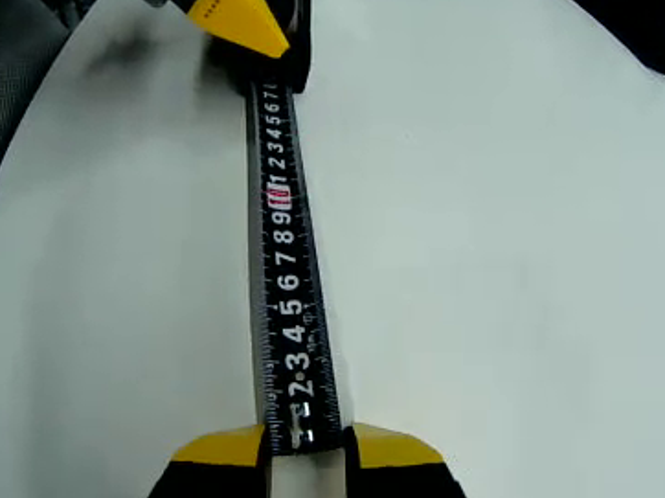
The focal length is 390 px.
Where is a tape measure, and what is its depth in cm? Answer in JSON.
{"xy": [304, 421], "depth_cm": 11.4}
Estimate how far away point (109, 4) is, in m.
0.302
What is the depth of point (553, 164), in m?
0.189
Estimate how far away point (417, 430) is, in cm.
12.5
